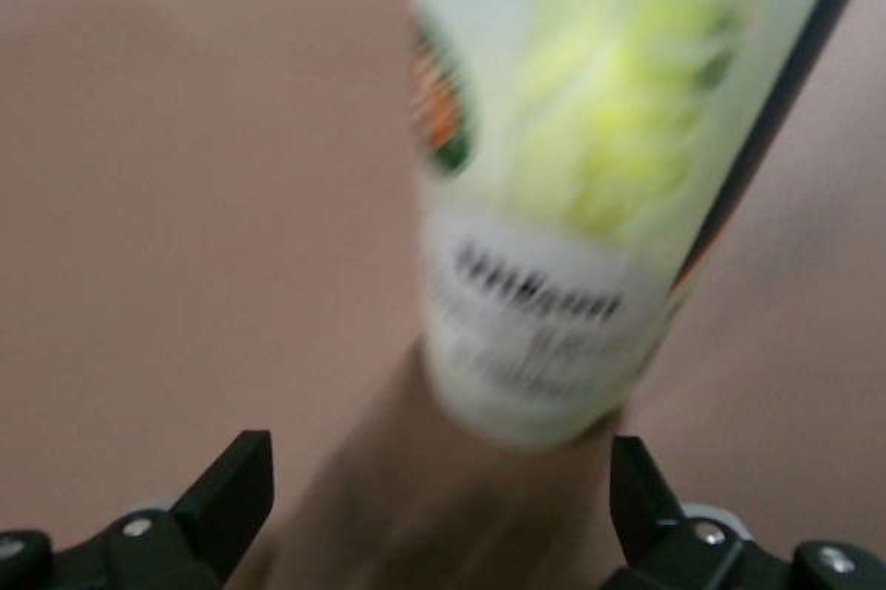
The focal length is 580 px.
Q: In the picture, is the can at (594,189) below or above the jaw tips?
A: Above
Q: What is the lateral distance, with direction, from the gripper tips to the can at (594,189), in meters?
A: Right by 0.031 m
